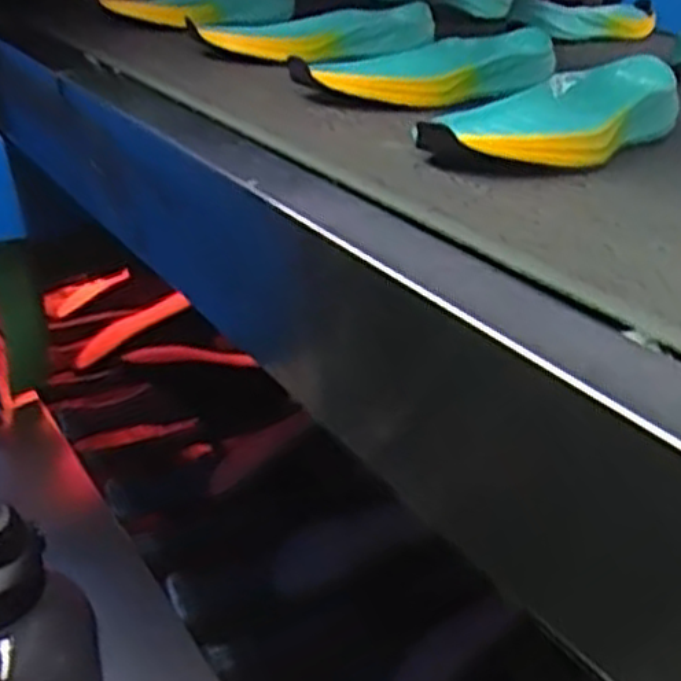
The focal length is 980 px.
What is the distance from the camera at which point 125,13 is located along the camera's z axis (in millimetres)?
1018

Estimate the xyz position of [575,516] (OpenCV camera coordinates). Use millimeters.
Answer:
(171, 129, 695)

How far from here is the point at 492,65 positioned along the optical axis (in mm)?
756

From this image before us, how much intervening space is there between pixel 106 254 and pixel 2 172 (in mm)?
140

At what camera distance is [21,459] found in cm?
116.4

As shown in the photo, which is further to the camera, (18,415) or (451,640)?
(18,415)

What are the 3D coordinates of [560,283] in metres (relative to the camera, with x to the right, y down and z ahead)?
(0.090, -0.023, 0.394)

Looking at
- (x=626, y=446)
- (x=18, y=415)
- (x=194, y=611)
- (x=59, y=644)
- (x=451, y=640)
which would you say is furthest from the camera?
(x=18, y=415)

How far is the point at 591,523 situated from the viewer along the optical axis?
0.69 meters

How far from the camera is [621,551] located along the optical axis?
0.69 metres

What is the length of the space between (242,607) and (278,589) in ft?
0.12

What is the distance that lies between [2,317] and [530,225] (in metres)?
1.01

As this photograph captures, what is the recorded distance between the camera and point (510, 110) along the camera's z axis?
0.62 m

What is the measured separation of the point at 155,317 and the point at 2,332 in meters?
0.21

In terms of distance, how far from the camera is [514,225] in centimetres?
45.9

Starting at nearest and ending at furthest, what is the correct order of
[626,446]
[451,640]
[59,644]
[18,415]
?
[59,644], [626,446], [451,640], [18,415]

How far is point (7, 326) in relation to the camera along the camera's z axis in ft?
4.37

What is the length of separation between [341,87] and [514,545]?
34.8 centimetres

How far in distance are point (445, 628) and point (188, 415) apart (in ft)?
1.91

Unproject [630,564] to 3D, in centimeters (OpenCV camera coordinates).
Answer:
(20.9, 16.2, 68.2)

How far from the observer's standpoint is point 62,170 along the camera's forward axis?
1021mm

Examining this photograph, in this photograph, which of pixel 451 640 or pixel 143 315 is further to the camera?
pixel 143 315

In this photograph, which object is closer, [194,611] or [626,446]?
[626,446]
